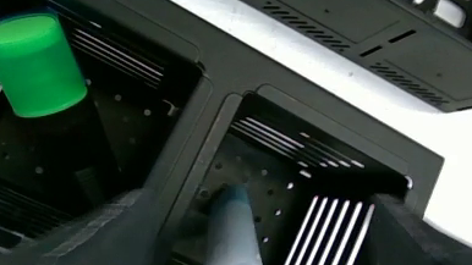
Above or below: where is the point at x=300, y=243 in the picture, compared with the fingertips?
Below.

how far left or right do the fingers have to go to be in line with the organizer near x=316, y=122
Right 2.0 centimeters.

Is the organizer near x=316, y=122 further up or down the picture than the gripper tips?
Up.

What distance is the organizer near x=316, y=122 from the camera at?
Approximately 17.9 centimeters.

